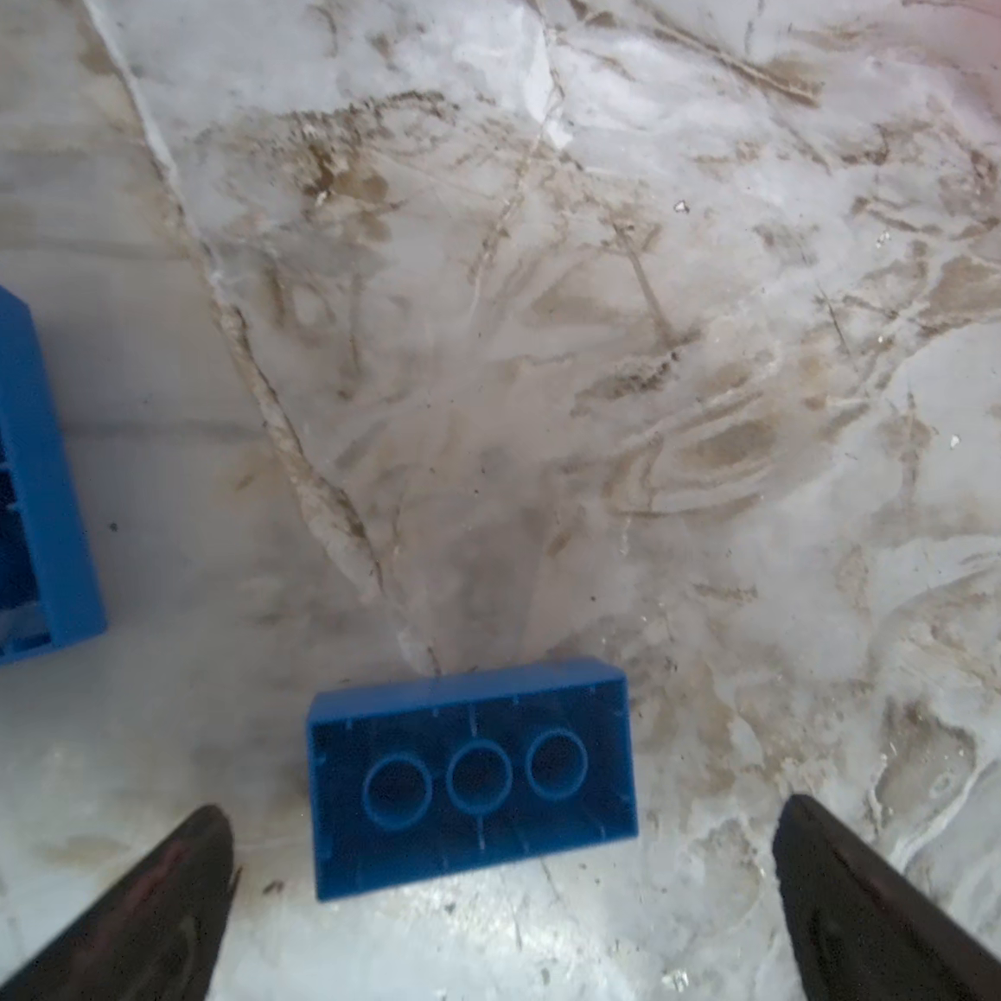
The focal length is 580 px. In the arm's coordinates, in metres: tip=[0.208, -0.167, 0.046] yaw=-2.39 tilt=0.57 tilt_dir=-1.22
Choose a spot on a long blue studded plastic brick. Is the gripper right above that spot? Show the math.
Long blue studded plastic brick: at (468, 772)
Where the gripper would land: (470, 794)
Error right in the picture ≈ 0.000 m
Error up in the picture ≈ 0.003 m
Picture right, in the arm's axes = (cos(yaw), sin(yaw)) = (cos(-2.39), sin(-2.39)) = (-0.731, -0.683)
Picture up, in the arm's axes = (-sin(yaw), cos(yaw)) = (0.683, -0.731)
Move = error right · picture right + error up · picture up = 0.000 · (-0.731, -0.683) + 0.003 · (0.683, -0.731) = (0.002, -0.002) m
New position = tip + move = (0.208, -0.167) + (0.002, -0.002) = (0.210, -0.169) m
Distance to move = √(0.002² + (-0.002)²) = 0.003 m
Lined up (within 0.02 m)? 0.003 < 0.02, so yes
